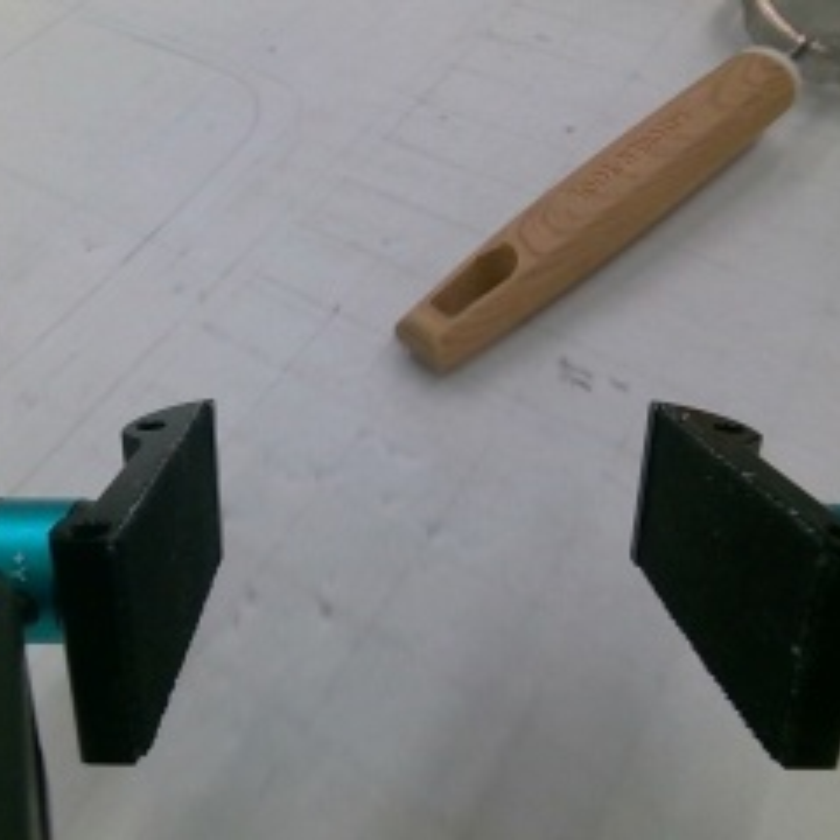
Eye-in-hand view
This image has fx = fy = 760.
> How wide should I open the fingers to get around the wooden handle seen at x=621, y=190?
2.1 cm
